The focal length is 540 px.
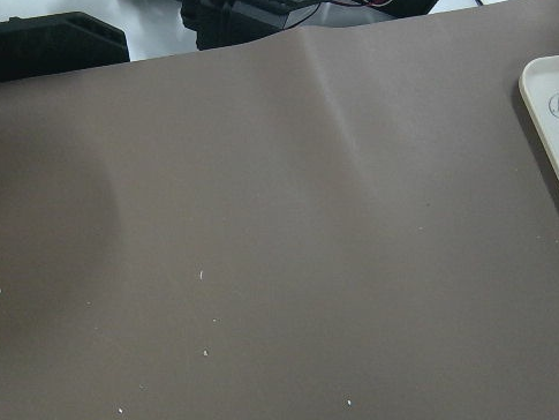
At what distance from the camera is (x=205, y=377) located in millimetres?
385

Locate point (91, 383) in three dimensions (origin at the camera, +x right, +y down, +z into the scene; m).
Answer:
(-0.132, 0.122, 0.370)

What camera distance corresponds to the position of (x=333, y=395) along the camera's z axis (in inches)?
15.59

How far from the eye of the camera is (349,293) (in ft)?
1.401

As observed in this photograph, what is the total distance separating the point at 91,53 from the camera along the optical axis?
458 millimetres

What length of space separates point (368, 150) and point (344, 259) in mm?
104

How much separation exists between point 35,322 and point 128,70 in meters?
0.223

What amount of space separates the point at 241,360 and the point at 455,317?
178 mm

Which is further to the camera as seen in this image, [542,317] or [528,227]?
[528,227]

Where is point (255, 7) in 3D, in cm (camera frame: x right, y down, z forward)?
(-2.3, -18.7, 50.4)

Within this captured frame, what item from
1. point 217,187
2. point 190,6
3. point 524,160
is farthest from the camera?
point 190,6

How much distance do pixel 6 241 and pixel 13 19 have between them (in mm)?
171

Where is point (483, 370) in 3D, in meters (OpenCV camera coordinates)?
(0.161, 0.127, 0.423)

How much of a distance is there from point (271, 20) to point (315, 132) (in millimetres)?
118

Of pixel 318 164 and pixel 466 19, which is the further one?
pixel 466 19

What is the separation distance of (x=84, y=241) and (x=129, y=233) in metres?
0.034

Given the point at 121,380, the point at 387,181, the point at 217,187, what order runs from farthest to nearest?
the point at 387,181 > the point at 217,187 > the point at 121,380

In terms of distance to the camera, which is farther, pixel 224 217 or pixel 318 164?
pixel 318 164

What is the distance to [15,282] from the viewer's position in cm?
38.7

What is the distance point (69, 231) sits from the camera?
0.407 m

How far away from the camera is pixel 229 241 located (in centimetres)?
42.5

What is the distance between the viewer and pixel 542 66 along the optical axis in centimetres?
54.0

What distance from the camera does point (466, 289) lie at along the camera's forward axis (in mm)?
446
